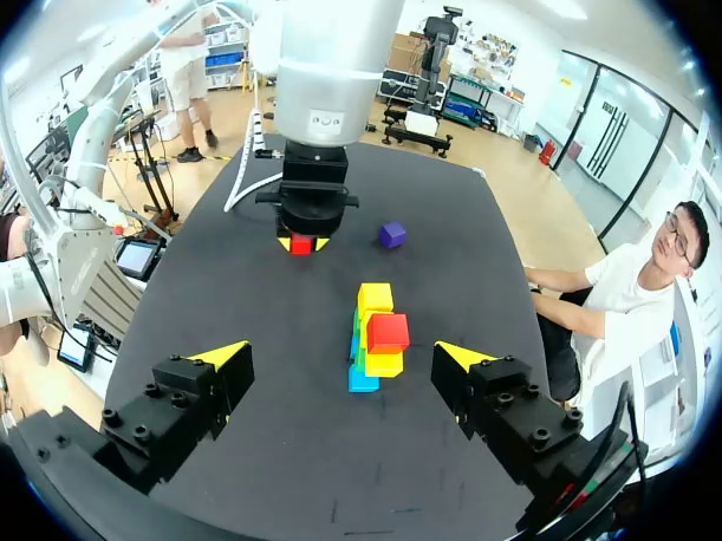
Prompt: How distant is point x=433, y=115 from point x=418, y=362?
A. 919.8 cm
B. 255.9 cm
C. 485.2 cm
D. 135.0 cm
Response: B

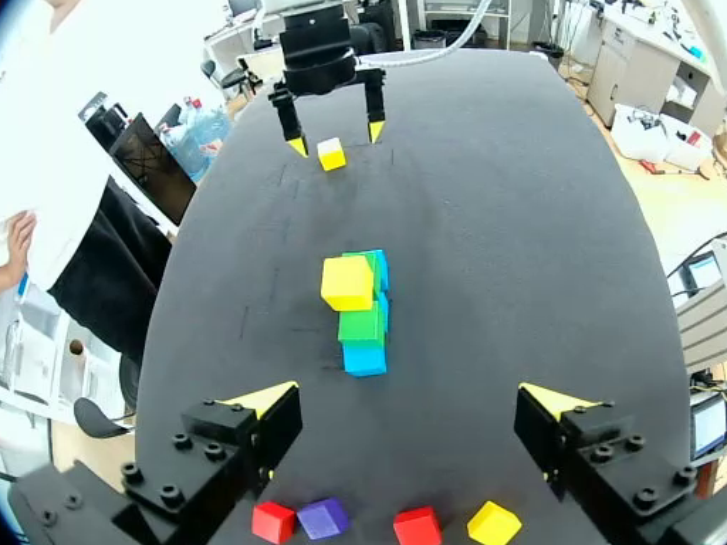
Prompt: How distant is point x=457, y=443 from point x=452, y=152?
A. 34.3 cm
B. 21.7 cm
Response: A

